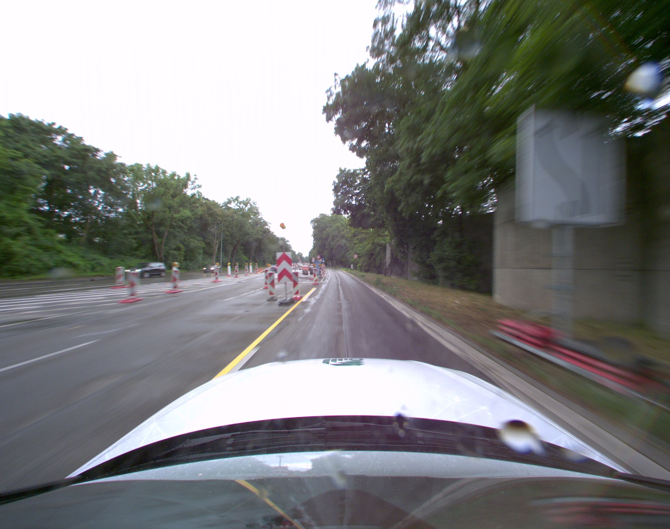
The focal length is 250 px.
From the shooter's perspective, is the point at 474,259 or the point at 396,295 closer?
the point at 396,295

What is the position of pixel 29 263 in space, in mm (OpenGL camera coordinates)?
(-24390, -4, -19689)

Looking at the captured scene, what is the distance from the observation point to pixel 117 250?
31.5 metres

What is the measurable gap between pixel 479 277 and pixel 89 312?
1581cm

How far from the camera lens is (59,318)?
715 cm

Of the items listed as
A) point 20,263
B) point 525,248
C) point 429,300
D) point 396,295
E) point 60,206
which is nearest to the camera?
point 525,248

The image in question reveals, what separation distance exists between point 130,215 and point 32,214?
7.88 meters

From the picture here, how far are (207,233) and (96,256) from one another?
24188mm

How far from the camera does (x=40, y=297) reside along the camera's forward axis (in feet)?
36.0

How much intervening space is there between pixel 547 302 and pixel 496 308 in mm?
1201

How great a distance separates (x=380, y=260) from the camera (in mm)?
39716

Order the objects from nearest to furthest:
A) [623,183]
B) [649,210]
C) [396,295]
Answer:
1. [649,210]
2. [623,183]
3. [396,295]

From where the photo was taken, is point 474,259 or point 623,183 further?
point 474,259

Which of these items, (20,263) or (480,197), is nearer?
(480,197)

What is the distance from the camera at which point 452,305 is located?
7.90m

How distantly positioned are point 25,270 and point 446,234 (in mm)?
30705

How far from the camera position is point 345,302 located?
1011 cm

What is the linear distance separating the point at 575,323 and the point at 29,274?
33.3 metres

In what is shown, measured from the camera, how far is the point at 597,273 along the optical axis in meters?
6.03

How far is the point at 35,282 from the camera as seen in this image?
18747 mm

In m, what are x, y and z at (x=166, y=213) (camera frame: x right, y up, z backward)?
(-22.88, 6.47, -33.05)

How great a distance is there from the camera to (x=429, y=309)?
6.98 metres

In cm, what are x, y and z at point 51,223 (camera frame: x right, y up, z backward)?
(-3017, 412, -2622)
